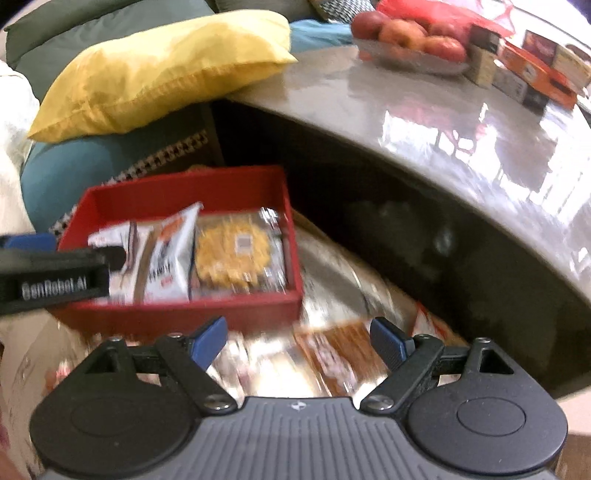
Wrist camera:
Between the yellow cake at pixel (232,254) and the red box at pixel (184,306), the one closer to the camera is the red box.
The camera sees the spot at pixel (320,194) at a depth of thirty-one centimetres.
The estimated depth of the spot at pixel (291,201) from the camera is thirty-seven centimetres.
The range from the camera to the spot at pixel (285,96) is twenty-seven centimetres.
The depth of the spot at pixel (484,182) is seventeen centimetres.
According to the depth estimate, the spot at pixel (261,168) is thirty-three centimetres from the camera.
